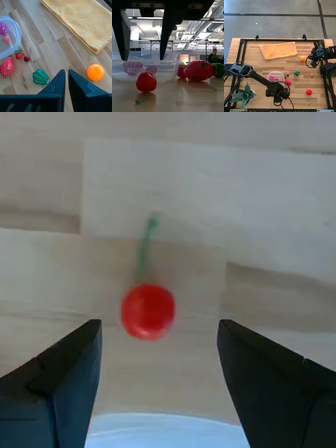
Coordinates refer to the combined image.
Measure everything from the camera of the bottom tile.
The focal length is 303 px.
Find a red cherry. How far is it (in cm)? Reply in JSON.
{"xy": [147, 310], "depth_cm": 12.3}
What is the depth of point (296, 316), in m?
0.135
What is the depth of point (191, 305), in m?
0.134
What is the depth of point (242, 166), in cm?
12.1
